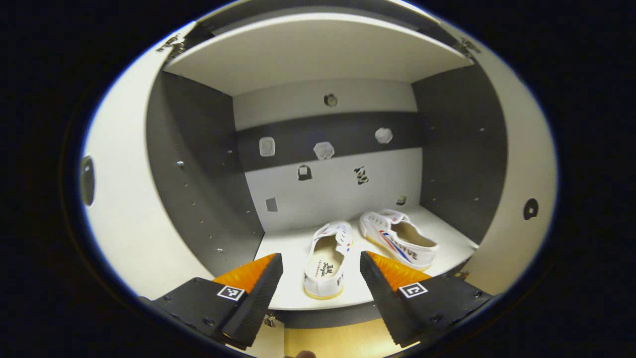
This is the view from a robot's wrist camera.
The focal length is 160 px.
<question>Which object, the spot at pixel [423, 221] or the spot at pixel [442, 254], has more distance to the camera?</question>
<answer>the spot at pixel [423, 221]</answer>
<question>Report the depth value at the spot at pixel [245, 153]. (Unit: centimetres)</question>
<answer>36.3 centimetres</answer>
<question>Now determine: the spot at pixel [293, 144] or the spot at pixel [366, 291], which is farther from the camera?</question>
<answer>the spot at pixel [293, 144]</answer>
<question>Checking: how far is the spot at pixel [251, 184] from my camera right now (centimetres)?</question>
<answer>38.7 centimetres</answer>
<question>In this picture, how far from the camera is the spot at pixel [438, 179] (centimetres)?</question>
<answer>31.5 centimetres</answer>
